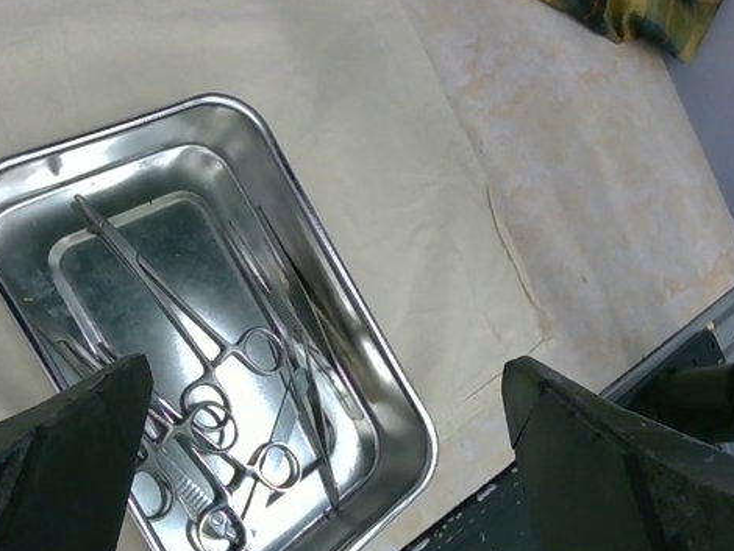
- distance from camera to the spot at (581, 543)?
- 0.105 m
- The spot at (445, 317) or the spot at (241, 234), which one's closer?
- The spot at (241, 234)
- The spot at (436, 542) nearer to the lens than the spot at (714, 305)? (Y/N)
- Y
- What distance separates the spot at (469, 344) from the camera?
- 0.427 m
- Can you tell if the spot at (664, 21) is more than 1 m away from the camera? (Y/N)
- N
